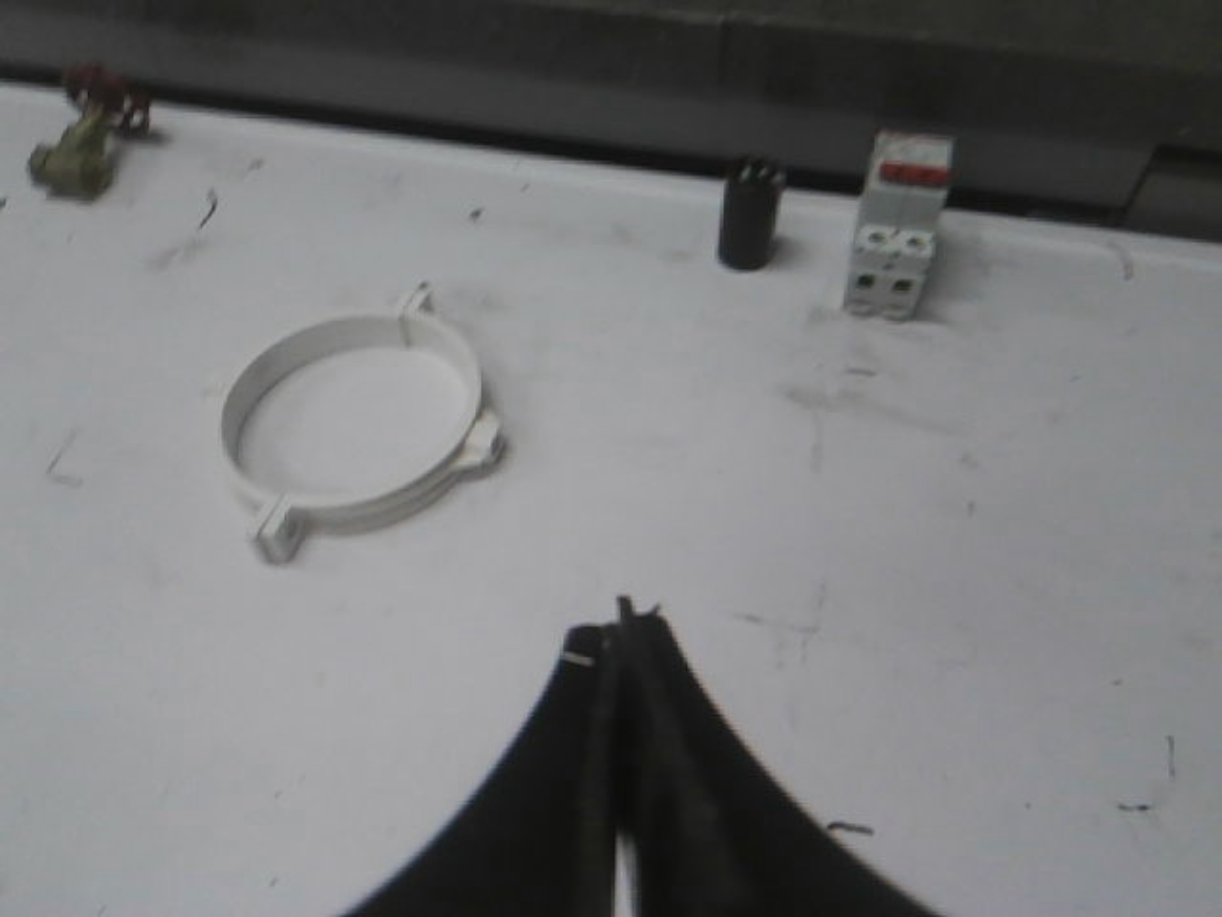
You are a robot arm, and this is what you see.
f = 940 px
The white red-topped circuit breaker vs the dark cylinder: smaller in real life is the dark cylinder.
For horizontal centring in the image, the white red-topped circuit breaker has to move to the left.
